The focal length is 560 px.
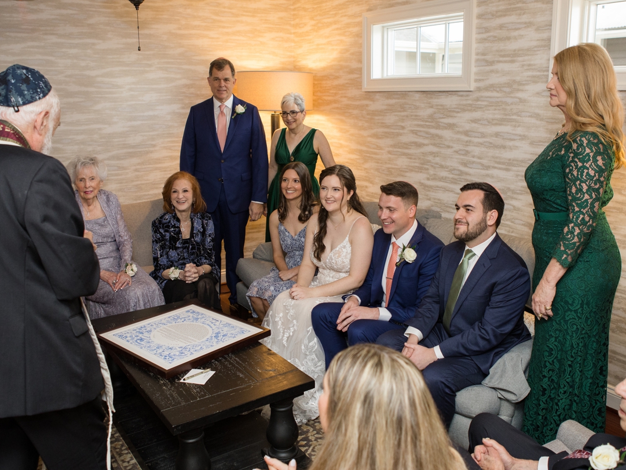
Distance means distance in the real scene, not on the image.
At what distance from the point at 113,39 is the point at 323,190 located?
2610 mm

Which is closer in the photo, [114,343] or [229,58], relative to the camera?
[114,343]

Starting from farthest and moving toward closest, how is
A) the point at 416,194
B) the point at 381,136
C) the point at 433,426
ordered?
the point at 381,136 > the point at 416,194 > the point at 433,426

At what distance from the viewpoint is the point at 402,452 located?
110 centimetres

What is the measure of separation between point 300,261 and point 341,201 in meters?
0.70

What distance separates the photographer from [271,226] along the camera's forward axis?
13.2 ft

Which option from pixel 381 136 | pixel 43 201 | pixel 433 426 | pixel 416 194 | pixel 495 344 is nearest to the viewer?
pixel 433 426

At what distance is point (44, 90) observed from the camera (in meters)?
1.72

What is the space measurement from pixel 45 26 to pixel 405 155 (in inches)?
120

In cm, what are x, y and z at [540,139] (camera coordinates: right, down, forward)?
(145, -61, 353)

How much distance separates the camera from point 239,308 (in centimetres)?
470

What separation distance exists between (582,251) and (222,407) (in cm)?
159

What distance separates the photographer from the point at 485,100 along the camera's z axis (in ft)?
12.6

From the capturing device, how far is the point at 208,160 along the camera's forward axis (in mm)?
4482

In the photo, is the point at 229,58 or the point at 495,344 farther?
the point at 229,58

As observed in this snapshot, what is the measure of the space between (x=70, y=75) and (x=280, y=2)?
213cm

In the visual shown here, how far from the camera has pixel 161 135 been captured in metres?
5.14

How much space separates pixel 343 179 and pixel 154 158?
2398 mm

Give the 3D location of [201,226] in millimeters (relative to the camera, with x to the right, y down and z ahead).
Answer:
(-795, -59, 4053)

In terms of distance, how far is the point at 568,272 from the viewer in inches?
91.1

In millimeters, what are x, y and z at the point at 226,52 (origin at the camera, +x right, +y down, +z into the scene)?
(-818, -1735, 5351)

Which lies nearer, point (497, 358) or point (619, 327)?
point (497, 358)

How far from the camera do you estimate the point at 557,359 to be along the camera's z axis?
235cm
